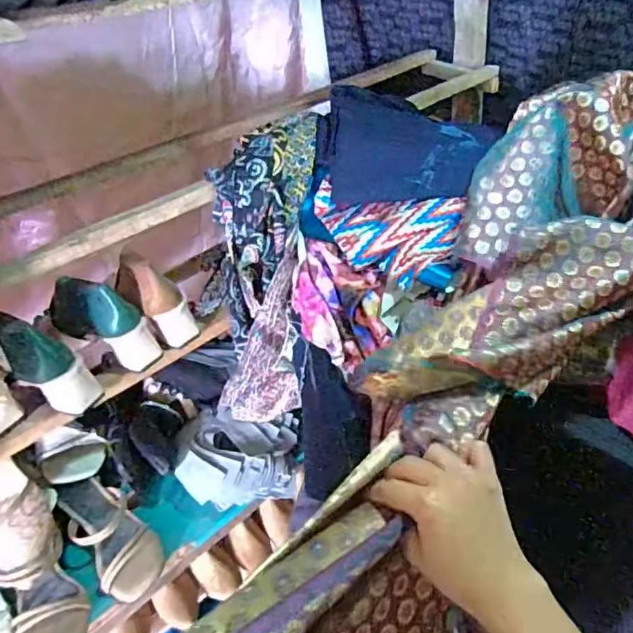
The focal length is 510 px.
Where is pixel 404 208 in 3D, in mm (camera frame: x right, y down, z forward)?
(110, -133, 615)

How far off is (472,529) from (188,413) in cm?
65.2

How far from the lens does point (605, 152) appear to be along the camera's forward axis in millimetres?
525

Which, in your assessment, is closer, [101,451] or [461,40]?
[101,451]

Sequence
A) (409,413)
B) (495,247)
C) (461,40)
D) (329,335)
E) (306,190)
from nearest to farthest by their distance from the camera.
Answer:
(409,413) → (495,247) → (329,335) → (306,190) → (461,40)

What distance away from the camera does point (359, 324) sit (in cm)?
61.3

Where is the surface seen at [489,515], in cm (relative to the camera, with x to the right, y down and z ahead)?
(12.4, 14.0, 36.0)

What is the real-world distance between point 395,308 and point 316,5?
912 millimetres

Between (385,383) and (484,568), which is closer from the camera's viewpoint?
(484,568)

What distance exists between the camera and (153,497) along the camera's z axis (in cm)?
87.2

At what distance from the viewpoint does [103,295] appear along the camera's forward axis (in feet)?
2.30

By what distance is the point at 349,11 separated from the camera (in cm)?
118.6

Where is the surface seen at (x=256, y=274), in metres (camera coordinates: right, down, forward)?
(-0.073, -0.056, 0.678)

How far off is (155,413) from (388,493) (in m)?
0.63

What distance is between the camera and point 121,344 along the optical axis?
73.5 cm

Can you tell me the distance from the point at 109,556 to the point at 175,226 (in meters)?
0.68

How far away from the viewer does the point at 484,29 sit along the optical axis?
977mm

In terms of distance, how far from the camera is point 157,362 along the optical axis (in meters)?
0.77

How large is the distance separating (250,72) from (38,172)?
19.36 inches

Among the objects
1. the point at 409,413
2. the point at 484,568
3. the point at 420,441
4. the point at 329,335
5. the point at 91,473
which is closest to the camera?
the point at 484,568

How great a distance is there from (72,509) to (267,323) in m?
0.43

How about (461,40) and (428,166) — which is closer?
(428,166)

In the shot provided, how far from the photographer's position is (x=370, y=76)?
1055 mm
